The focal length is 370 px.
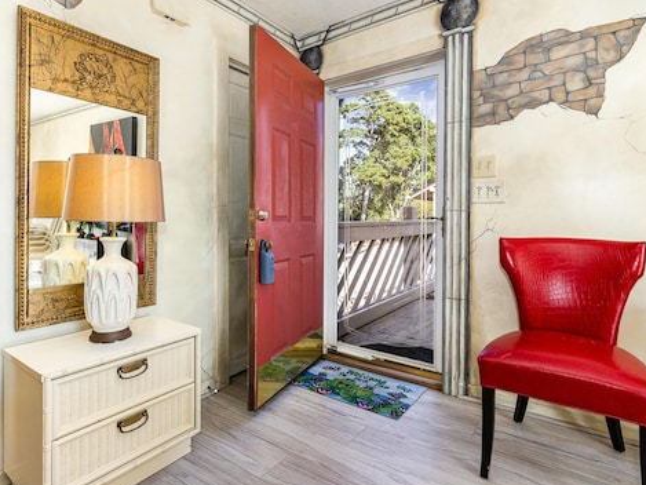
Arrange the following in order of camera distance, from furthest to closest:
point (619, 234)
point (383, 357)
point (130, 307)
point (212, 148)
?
1. point (383, 357)
2. point (212, 148)
3. point (619, 234)
4. point (130, 307)

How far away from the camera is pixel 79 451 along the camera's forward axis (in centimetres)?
135

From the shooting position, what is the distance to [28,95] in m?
1.46

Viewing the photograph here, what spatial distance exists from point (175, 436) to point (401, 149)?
7.34ft

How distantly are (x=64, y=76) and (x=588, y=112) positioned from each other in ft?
8.32

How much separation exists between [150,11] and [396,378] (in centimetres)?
268

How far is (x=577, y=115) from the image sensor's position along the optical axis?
198 cm

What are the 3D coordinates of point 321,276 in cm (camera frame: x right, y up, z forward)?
(-2, -25, 292)

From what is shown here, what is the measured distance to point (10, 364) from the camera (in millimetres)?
1417

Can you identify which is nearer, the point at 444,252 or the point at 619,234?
the point at 619,234

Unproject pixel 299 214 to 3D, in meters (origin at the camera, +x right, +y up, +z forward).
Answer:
(-0.16, 0.20, 2.55)

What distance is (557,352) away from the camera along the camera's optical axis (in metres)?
1.60

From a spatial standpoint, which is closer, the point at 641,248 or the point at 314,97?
the point at 641,248

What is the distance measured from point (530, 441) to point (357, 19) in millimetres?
2791

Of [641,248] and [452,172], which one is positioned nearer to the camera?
[641,248]

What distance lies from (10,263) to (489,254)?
2379mm

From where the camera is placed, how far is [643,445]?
4.52 ft

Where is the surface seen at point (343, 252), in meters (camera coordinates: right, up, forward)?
(0.16, -0.08, 3.08)

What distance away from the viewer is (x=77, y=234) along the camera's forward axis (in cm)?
165

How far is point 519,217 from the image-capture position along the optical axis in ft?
7.10

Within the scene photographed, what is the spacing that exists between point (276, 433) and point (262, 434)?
7cm

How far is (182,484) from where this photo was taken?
1.57 meters

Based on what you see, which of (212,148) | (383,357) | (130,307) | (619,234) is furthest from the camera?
(383,357)
